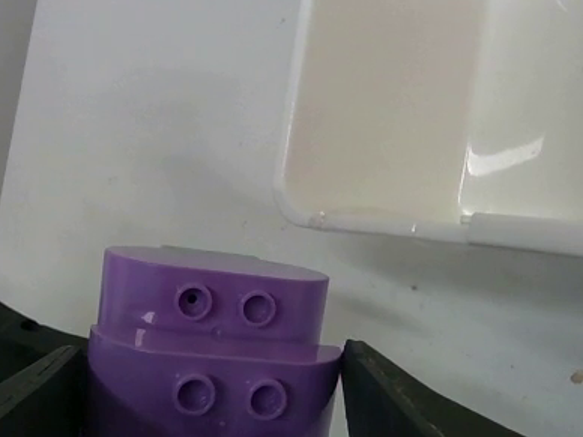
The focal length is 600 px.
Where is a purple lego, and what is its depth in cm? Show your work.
Position in the image: (212, 388)
Opposite edges: (88, 358), (333, 386)
Size in the image = sqrt((333 - 88)^2 + (386 - 358)^2) = 247 px
Real size ≈ 5.4 cm
Distance = focal length * real size / size in the image = 600 * 5.4 / 247 = 13.1 cm
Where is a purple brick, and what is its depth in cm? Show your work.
Position in the image: (190, 409)
Opposite edges: (88, 400), (328, 424)
Size in the image = sqrt((328 - 88)^2 + (424 - 400)^2) = 241 px
Real size ≈ 5.4 cm
Distance = focal length * real size / size in the image = 600 * 5.4 / 241 = 13.4 cm
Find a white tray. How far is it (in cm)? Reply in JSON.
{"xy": [504, 72], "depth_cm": 22.5}
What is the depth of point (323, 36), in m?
0.18
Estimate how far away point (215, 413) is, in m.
0.12
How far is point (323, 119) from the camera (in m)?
0.19
